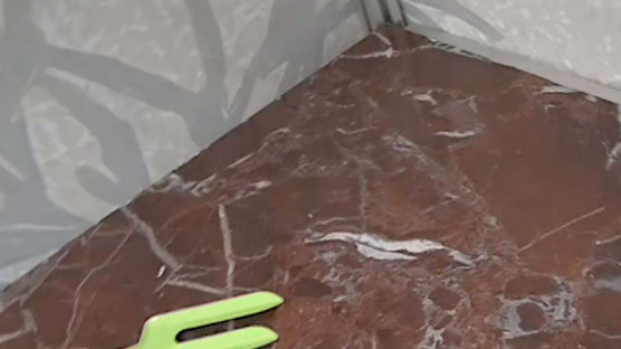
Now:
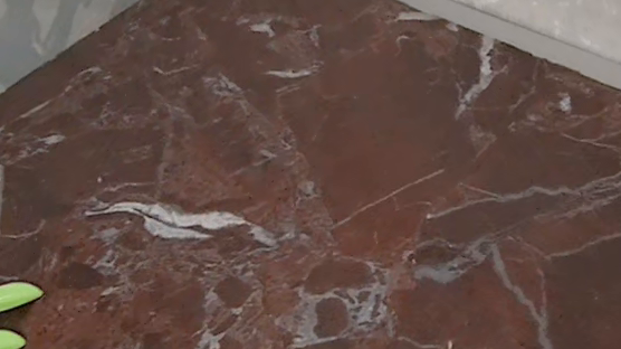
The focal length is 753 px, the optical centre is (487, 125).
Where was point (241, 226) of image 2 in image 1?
[441, 250]
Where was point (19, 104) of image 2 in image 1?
[224, 157]
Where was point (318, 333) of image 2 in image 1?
[523, 328]
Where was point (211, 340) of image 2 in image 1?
[434, 334]
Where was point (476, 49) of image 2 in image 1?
[615, 115]
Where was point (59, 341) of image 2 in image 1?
[306, 335]
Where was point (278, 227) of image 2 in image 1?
[472, 251]
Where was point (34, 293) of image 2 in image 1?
[277, 300]
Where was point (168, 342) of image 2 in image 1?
[398, 335]
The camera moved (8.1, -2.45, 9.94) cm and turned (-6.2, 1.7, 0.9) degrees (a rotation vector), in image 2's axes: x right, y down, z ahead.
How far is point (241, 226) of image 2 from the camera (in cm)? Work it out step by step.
In image 1: (441, 250)
Lens distortion: small, but non-square pixels can throw off triangulation
Depth: about 37.7 cm
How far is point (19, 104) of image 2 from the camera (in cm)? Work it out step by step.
In image 1: (224, 157)
Lens distortion: small
Without the rotation = (224, 157) rotated by (6.2, -1.7, -0.9) degrees = (198, 80)
Shift in x = 198 - 19 = 179 px
Pixels from centre = 198 - 487 = -289 px
Depth = (focal length * move right - pixels from centre * move ahead) / shift = (753 * 8.1 - (-289) * 9.94) / 179 = (6099.3 - (-2872.66)) / 179 = 8971.96 / 179 = 50.1 cm
